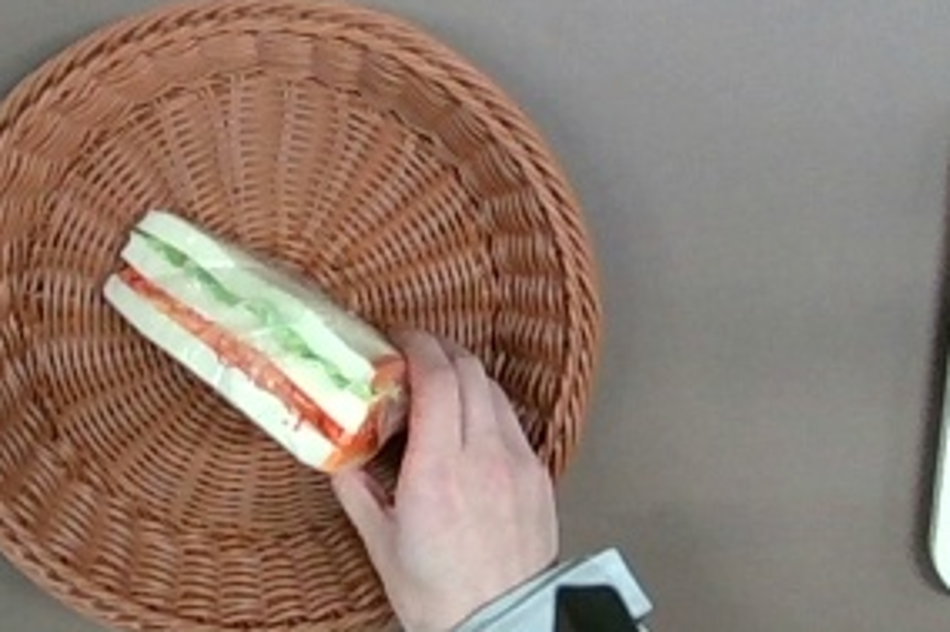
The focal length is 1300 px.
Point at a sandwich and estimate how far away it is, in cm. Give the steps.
Position in the image: (255, 332)
Opposite edges: (216, 390), (299, 286)
Span in pixels = √((299 − 216)² + (390 − 286)²) = 133 px
Physical span ≈ 5.3 cm
Depth = focal length × physical span ÷ span in pixels = 1300 × 5.3 ÷ 133 = 51.8 cm
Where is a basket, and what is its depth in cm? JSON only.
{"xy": [45, 356], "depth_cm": 58.9}
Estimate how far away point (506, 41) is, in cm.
59.7
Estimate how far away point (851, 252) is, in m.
0.631
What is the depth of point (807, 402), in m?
0.643
